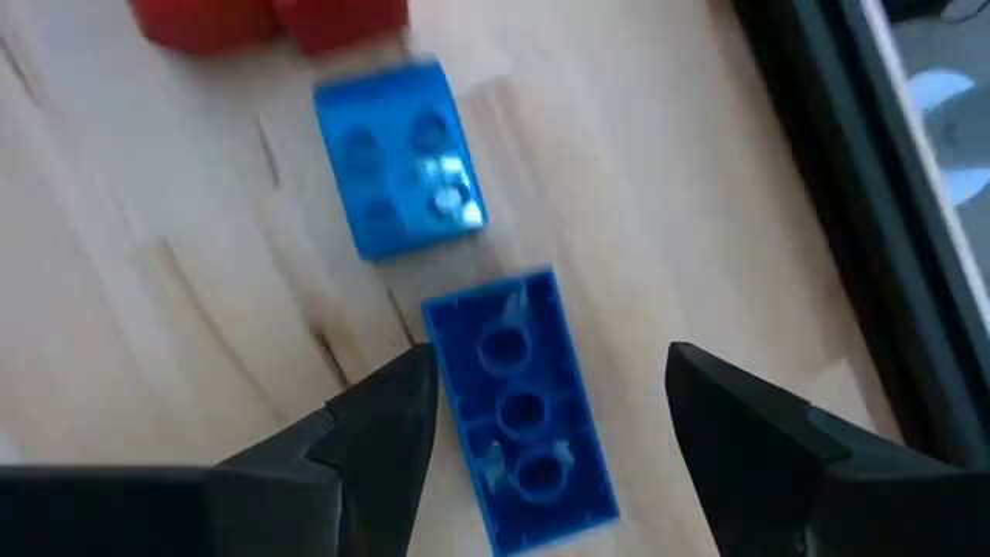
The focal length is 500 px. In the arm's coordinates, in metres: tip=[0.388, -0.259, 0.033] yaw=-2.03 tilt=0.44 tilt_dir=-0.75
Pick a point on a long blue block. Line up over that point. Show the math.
Long blue block: pixel (518, 410)
Going straight down, the gripper lands at: (544, 362)
Gap right in the image ≈ -0.006 m
Gap up in the image ≈ -0.011 m
Image right, in the arm's axes = (cos(yaw), sin(yaw)) = (cos(-2.03), sin(-2.03)) = (-0.443, -0.896)
Image up, in the arm's axes = (-sin(yaw), cos(yaw)) = (0.896, -0.443)
Move = gap right * image right + gap up * image up = -0.006 * (-0.443, -0.896) + (-0.011) * (0.896, -0.443) = (-0.007, 0.010) m
New position = tip + move = (0.388, -0.259) + (-0.007, 0.010) = (0.381, -0.249) m
Length of the move = sqrt((-0.007)^2 + 0.010^2) = 0.012 m
Lined up before moving (within 0.02 m)? 0.012 < 0.02, so yes
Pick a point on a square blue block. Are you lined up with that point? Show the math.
Square blue block: pixel (399, 155)
Going straight down, the gripper lands at: (544, 362)
Gap right in the image ≈ -0.034 m
Gap up in the image ≈ 0.048 m
Image right, in the arm's axes = (cos(yaw), sin(yaw)) = (cos(-2.03), sin(-2.03)) = (-0.443, -0.896)
Image up, in the arm's axes = (-sin(yaw), cos(yaw)) = (0.896, -0.443)
Move = gap right * image right + gap up * image up = -0.034 * (-0.443, -0.896) + 0.048 * (0.896, -0.443) = (0.058, 0.009) m
New position = tip + move = (0.388, -0.259) + (0.058, 0.009) = (0.446, -0.250) m
Length of the move = sqrt(0.058^2 + 0.009^2) = 0.059 m
Lined up (within 0.02 m)? 0.059 >= 0.02, so no
